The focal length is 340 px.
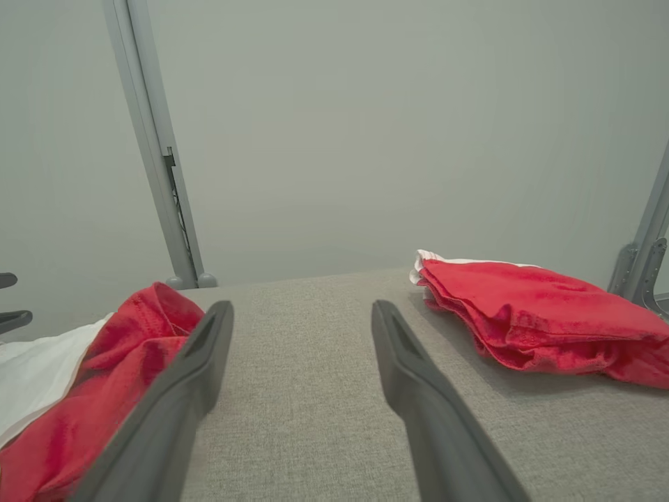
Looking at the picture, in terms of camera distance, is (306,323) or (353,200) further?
(353,200)

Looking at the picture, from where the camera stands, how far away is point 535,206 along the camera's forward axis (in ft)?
2.481

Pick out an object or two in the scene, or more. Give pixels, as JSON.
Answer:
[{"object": "garment", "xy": [60, 390]}]

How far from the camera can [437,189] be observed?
72.4 centimetres

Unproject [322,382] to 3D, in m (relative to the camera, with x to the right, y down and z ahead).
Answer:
(-0.009, 0.094, 0.240)

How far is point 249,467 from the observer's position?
0.584 feet

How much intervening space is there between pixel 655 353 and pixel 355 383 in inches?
7.59

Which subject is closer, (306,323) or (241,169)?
(306,323)

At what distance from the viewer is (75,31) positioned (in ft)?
1.766

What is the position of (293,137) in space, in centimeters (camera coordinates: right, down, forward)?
(-7.8, -21.1, 65.3)

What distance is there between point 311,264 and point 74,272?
0.507m

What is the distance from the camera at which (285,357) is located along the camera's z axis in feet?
0.877

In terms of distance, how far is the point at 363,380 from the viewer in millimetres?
244

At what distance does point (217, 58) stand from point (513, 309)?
60.1 centimetres

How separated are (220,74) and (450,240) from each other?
21.77 inches

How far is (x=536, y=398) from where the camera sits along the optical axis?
233 millimetres

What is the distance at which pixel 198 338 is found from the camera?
8.5 centimetres

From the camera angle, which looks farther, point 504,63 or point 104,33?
point 504,63
